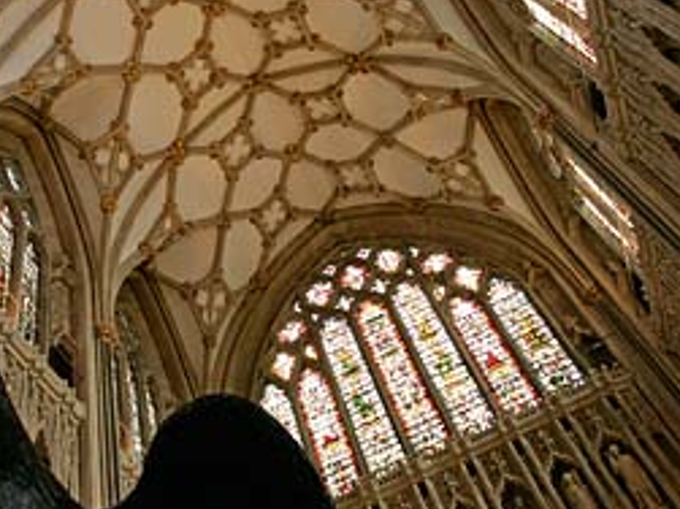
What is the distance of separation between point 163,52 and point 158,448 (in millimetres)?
13728

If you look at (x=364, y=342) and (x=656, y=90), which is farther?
(x=364, y=342)

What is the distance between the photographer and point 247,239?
18050 millimetres

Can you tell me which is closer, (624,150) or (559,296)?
(624,150)

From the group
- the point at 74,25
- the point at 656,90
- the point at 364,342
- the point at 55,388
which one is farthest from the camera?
the point at 364,342

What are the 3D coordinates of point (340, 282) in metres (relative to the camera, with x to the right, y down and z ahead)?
(-0.03, 0.51, 18.23)

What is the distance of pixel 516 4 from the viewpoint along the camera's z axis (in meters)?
13.6

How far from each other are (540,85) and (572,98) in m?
0.93

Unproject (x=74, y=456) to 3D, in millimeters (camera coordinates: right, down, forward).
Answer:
(-3282, 2472, 11879)

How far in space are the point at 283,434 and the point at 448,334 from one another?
14.2m

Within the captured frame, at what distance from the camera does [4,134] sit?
47.9ft

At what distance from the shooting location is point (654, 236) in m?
11.2

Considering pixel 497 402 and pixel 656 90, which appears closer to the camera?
pixel 656 90

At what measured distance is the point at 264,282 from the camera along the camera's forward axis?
717 inches

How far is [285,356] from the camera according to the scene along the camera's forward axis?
1773cm

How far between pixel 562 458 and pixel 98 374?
6562 mm

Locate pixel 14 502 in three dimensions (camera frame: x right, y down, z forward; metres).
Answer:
(-0.86, 0.65, 2.53)

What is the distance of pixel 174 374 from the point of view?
56.0 feet

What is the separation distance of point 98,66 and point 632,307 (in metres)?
8.80

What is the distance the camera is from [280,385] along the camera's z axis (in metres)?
17.4

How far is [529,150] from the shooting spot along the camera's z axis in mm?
16357

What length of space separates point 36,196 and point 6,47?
8.23ft

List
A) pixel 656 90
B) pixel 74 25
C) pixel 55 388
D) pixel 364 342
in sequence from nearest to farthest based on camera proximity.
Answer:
pixel 656 90, pixel 55 388, pixel 74 25, pixel 364 342
